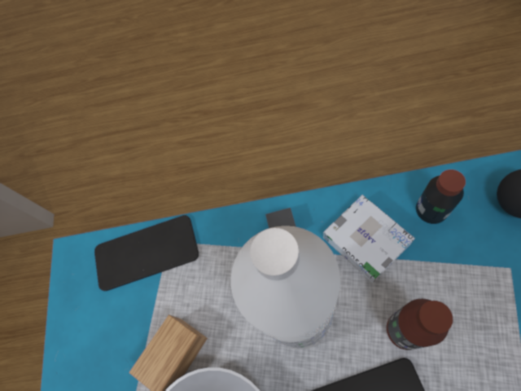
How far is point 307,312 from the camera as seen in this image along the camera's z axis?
28.2cm

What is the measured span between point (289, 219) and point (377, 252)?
0.416 feet

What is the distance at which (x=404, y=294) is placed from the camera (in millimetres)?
514

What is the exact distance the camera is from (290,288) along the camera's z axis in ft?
0.859

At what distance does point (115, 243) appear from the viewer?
1.949 ft

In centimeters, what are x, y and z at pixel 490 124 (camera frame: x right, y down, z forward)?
(86.2, -26.7, 145.9)

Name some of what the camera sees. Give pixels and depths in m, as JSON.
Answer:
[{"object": "block", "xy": [168, 354], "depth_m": 0.477}, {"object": "bottle", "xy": [419, 324], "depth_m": 0.375}]

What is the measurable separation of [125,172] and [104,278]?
109.7 cm

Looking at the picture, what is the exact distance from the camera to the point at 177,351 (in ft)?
1.567

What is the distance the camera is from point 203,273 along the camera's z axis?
564mm

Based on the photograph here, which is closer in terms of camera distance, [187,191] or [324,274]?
[324,274]

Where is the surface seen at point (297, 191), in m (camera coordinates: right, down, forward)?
(0.139, -0.017, 1.458)

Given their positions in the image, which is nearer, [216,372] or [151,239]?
[216,372]

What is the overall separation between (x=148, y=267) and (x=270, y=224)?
0.625ft

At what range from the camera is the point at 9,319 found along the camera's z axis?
1.411 m

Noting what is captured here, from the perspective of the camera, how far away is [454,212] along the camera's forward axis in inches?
21.63

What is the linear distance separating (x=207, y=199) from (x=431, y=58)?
3.578ft
